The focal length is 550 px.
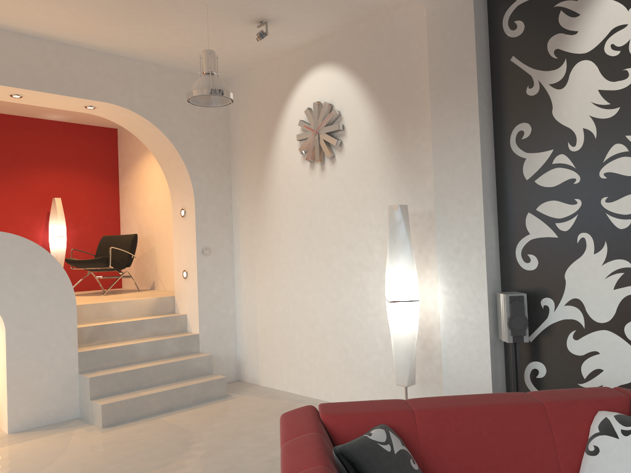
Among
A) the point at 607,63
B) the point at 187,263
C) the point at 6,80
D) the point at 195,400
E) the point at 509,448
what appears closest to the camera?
the point at 509,448

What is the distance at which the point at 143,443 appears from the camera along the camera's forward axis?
4293 millimetres

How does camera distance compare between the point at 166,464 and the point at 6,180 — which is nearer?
the point at 166,464

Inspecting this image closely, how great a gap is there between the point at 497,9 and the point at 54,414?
500 centimetres

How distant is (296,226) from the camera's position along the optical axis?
18.3ft

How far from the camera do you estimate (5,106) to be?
7112 millimetres

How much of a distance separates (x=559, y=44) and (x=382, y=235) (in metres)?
1.99

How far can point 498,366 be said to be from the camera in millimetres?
3899

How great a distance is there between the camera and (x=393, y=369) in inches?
185

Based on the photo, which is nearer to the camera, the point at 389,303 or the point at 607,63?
the point at 607,63

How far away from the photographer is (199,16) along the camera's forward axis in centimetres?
468

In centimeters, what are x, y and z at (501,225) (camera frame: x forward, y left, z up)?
(397, -135, 8)

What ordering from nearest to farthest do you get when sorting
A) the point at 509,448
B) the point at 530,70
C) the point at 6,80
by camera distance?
the point at 509,448 < the point at 530,70 < the point at 6,80

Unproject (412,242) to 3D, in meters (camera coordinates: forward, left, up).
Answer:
(4.54, -0.81, -0.05)

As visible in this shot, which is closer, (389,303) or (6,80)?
(389,303)

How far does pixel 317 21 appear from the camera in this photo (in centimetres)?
487

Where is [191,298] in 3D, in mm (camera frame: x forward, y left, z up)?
(6099, 1386, -691)

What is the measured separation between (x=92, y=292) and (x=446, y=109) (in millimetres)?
5803

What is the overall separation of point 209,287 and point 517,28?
13.1ft

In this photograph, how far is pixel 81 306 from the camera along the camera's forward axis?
561cm

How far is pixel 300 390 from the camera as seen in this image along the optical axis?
5.55 metres

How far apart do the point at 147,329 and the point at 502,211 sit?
12.6 feet

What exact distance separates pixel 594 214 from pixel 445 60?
1533mm
